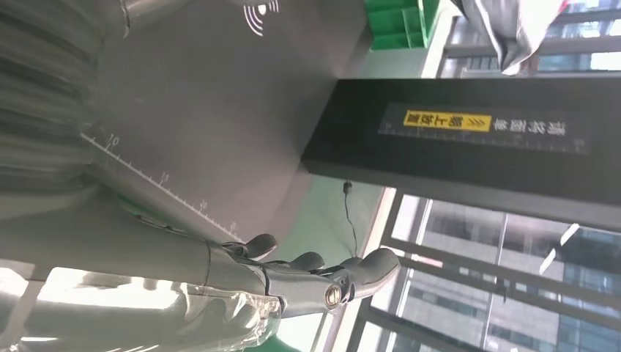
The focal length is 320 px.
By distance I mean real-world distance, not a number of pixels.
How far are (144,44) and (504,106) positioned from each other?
34.9 cm

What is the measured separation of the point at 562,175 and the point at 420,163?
127 mm

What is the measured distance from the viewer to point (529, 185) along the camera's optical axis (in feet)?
0.962

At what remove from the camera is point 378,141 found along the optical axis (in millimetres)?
388

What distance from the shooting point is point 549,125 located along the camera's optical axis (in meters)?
0.307

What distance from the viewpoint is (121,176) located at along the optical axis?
0.234m

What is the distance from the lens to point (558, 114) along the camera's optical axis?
309 mm

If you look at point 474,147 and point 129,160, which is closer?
point 129,160

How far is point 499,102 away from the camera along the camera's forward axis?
0.341 m

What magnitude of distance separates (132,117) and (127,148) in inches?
0.92

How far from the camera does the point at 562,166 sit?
0.287 metres

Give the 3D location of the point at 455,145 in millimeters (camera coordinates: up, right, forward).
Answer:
(38, 158, 341)

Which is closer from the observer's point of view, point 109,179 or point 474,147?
point 109,179

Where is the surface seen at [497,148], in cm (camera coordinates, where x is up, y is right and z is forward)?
(3.2, 19.2, 32.0)

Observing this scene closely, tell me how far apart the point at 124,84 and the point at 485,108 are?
348mm

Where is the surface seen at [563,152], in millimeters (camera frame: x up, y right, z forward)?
(25, 237, 291)

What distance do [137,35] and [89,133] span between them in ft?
0.259

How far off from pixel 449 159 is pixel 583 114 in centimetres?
12.5

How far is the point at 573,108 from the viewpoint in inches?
12.03

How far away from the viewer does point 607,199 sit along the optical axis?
0.262 metres
